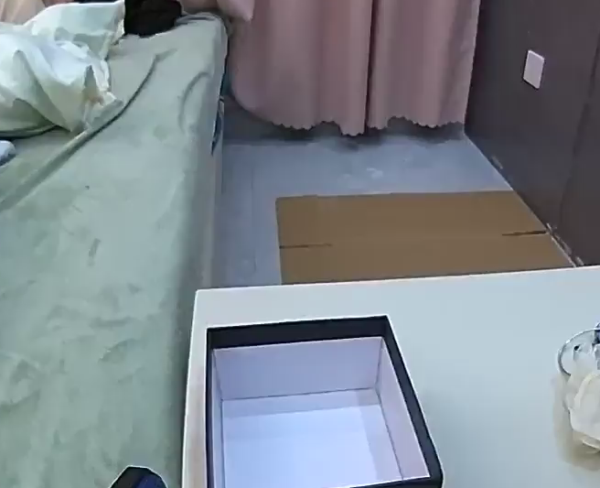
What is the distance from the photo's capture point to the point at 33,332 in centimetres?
39.4

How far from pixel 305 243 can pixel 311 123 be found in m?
0.60

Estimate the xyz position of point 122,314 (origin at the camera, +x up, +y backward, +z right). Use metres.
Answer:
(-0.050, -0.412, -0.137)

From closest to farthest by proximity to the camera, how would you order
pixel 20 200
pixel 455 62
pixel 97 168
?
pixel 20 200
pixel 97 168
pixel 455 62

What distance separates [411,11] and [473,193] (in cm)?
58.6

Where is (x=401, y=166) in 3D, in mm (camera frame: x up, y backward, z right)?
(235, -1655, 300)

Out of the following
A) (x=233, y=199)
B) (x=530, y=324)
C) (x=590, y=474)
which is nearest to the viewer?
(x=590, y=474)

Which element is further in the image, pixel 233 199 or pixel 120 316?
pixel 233 199

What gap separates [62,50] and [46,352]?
51.8 centimetres

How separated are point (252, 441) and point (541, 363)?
0.661 feet

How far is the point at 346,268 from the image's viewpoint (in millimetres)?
1222

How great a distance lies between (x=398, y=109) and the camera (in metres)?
1.77

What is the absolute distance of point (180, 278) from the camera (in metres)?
0.48

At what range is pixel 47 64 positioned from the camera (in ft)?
2.24

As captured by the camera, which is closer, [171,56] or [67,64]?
[67,64]

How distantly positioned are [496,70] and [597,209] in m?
0.66

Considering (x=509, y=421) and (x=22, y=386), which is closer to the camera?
(x=509, y=421)

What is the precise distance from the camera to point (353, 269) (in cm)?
121.4

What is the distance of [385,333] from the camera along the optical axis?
311 millimetres

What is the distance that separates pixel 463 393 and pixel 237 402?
0.466 ft

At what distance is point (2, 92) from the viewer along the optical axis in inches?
26.67

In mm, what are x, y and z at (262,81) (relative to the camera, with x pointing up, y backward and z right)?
(499, -1693, -128)

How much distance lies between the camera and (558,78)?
48.49 inches
